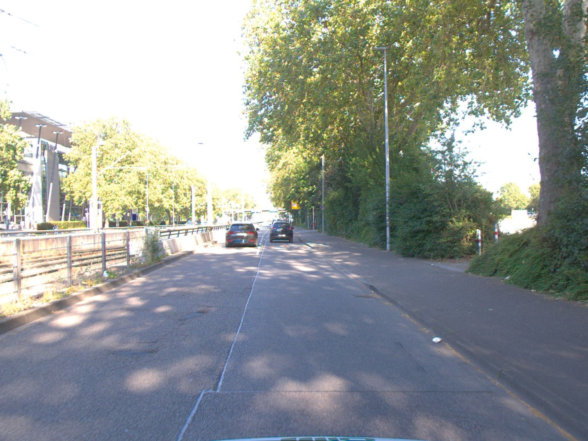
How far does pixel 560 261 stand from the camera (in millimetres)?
10654

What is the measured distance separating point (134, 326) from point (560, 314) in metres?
6.27

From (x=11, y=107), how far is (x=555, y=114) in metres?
63.4

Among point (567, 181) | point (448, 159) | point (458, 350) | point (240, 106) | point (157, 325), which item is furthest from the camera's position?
point (240, 106)

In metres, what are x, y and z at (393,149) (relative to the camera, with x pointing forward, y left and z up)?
(29.48, -4.95, 3.37)

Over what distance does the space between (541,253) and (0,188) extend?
62.9m

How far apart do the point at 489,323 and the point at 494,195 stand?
13.2 metres

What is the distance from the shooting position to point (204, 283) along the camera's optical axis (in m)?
14.9

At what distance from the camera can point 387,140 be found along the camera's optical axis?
106 feet

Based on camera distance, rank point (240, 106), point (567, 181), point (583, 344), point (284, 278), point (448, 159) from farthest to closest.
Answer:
point (240, 106) → point (448, 159) → point (284, 278) → point (567, 181) → point (583, 344)

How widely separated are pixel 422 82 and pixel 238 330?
13125mm

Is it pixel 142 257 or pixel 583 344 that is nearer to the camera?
pixel 583 344

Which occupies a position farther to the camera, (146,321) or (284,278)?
(284,278)

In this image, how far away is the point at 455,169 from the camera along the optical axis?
19.4 m

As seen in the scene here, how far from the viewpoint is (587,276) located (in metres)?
10.1

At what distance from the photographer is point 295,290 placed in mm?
13811

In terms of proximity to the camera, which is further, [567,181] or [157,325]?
[567,181]

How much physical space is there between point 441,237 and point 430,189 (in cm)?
162

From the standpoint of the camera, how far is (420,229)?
2022 centimetres

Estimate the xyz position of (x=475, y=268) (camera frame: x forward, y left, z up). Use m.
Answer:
(15.32, -4.70, -1.19)

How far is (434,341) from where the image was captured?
7964 mm

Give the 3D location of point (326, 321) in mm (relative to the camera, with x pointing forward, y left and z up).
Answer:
(9373, -519, -1522)

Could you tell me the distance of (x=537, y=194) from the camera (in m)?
12.4
